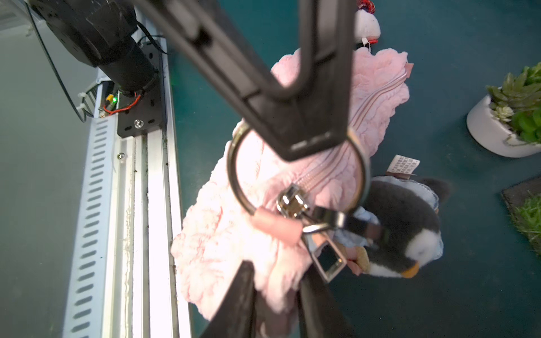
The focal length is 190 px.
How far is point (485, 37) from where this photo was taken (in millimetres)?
338

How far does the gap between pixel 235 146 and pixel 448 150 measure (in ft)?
1.00

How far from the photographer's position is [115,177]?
27.0 centimetres

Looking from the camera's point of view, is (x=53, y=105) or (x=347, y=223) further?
(x=53, y=105)

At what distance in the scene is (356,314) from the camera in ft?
0.62

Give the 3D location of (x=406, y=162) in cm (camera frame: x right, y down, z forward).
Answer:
(14.0, 0.1, 19.5)

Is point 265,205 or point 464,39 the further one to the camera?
point 464,39

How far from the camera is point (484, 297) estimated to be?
0.19 metres

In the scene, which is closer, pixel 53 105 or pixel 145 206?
pixel 145 206

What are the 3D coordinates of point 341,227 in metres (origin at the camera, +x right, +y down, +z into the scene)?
(0.029, 0.025, 0.077)

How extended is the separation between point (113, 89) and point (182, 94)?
0.412 ft

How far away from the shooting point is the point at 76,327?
0.20 metres

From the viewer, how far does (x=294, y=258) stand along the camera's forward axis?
0.254ft

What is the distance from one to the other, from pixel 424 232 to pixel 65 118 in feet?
1.68

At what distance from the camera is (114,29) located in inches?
9.61

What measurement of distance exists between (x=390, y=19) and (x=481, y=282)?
16.44 inches

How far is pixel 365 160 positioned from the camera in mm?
79
